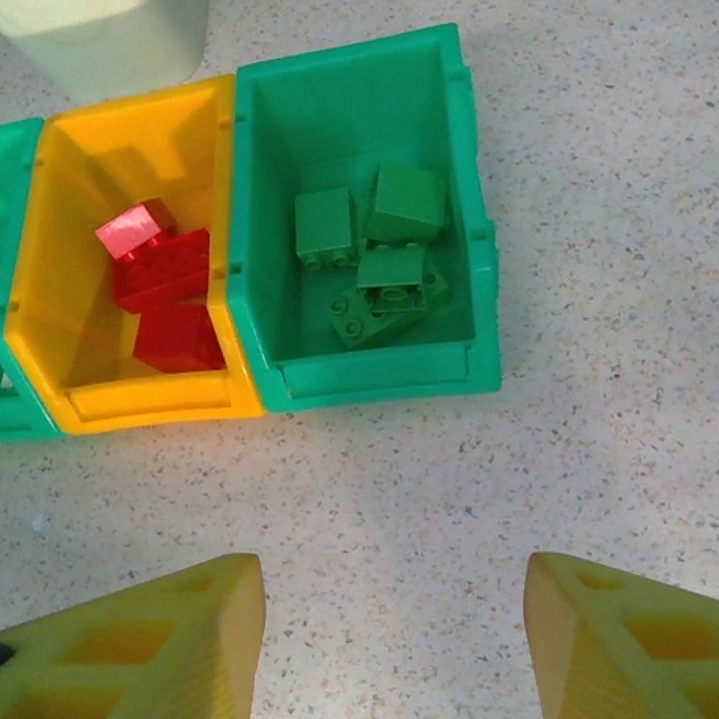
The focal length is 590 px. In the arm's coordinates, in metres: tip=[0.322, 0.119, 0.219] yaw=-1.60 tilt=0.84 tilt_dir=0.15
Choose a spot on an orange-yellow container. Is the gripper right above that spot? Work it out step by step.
Orange-yellow container: pixel (110, 156)
Where the gripper would land: (479, 585)
Error right in the image ≈ -0.203 m
Error up in the image ≈ 0.248 m
Image right, in the arm's axes = (cos(yaw), sin(yaw)) = (cos(-1.60), sin(-1.60)) = (-0.029, -1.000)
Image up, in the arm's axes = (-sin(yaw), cos(yaw)) = (1.000, -0.029)
Move = error right × image right + error up × image up = -0.203 × (-0.029, -1.000) + 0.248 × (1.000, -0.029) = (0.254, 0.196) m
Goal = tip + move = (0.322, 0.119) + (0.254, 0.196) = (0.576, 0.315) m
Length of the move = √(0.254² + 0.196²) = 0.321 m
Lined up (within 0.02 m)? 0.321 ≥ 0.02, so no
